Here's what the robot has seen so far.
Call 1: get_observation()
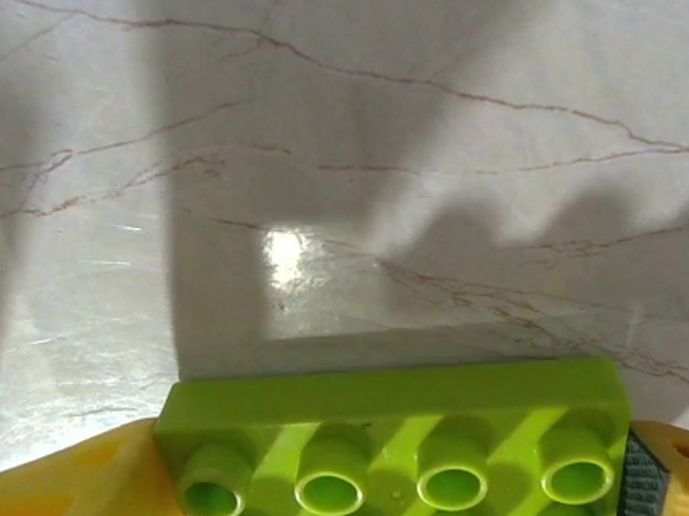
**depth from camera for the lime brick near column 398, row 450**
9 cm, roughly.

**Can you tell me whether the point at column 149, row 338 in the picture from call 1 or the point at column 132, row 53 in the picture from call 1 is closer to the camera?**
Pretty sure it's the point at column 132, row 53 in the picture from call 1.

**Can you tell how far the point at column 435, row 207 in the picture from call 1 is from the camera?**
It's 8 cm away.

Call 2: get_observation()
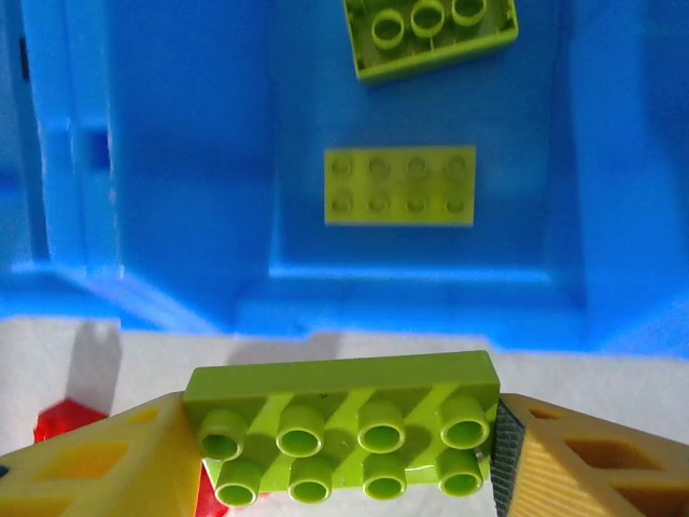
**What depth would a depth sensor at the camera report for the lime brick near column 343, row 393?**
It's roughly 8 cm from the lens.

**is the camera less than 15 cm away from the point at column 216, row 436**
yes

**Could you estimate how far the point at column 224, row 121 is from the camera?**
Close to 15 cm.

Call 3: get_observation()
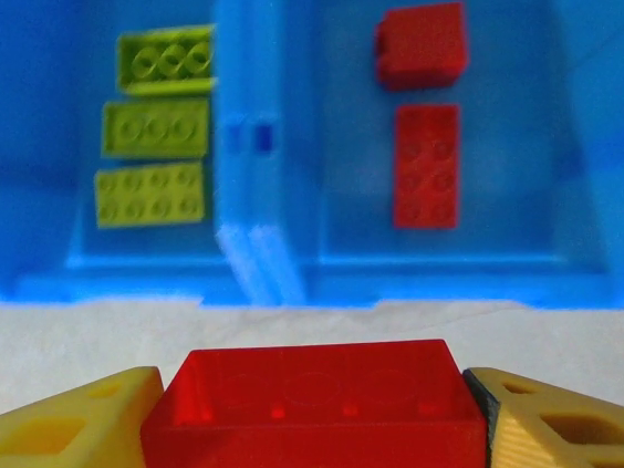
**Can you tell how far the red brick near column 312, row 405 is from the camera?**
That's 9 cm.

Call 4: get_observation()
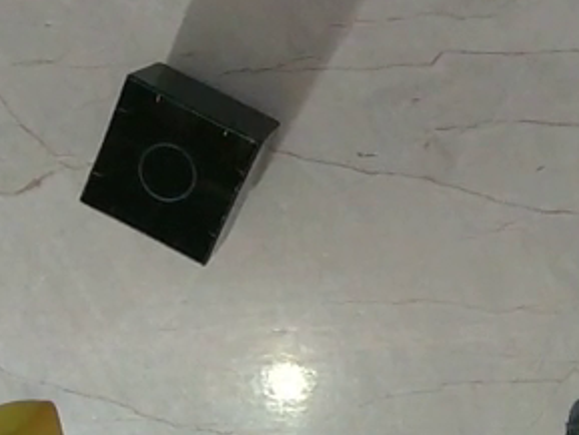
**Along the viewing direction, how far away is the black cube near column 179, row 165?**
17 cm, roughly.

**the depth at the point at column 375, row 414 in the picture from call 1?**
Approximately 8 cm.

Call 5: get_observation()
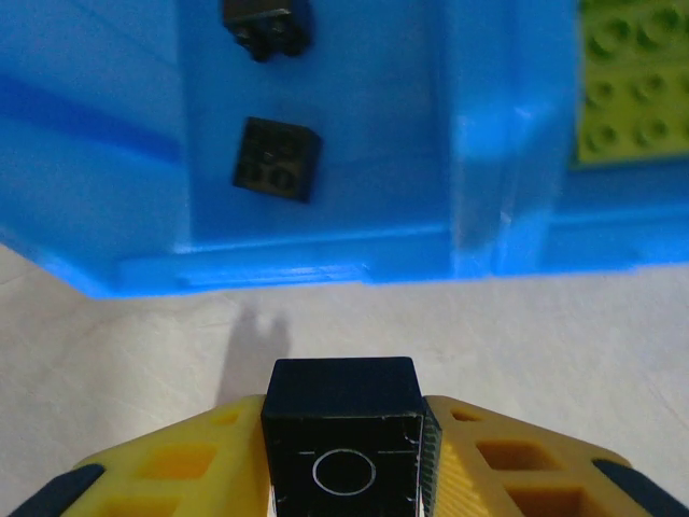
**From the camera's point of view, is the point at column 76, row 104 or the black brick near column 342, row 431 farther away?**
I think the point at column 76, row 104.

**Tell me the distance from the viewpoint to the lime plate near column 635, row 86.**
15 cm or so.

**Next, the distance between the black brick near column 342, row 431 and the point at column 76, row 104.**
Just about 15 cm.

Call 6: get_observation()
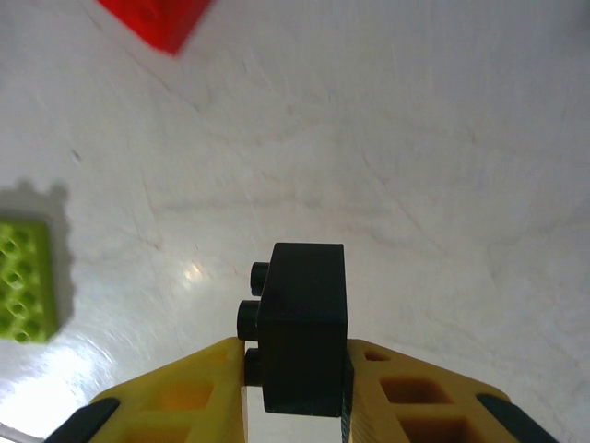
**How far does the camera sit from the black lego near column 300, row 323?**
The camera is 8 cm from the black lego near column 300, row 323.

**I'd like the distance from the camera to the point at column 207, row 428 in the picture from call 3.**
Maybe 8 cm.

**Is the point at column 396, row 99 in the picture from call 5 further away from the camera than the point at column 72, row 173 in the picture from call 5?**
yes

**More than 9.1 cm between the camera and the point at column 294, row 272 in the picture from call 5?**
yes

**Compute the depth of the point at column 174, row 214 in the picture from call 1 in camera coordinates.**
That's 8 cm.

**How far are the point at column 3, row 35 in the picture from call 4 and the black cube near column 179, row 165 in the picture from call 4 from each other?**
That's roughly 6 cm.

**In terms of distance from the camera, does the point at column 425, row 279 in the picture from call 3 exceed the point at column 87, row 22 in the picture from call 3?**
no

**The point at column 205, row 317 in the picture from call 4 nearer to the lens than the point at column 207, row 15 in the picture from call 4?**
no

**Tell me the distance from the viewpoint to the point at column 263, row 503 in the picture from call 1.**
Approximately 9 cm.

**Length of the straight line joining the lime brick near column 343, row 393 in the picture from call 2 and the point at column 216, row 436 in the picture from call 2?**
3 cm or so.

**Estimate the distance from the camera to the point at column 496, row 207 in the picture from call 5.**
The point at column 496, row 207 in the picture from call 5 sits about 10 cm away.

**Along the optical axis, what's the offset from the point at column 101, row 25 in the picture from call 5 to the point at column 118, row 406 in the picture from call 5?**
About 6 cm.

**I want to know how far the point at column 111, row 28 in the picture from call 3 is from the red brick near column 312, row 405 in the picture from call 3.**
Around 27 cm, point to point.

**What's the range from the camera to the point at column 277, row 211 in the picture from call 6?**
Close to 16 cm.

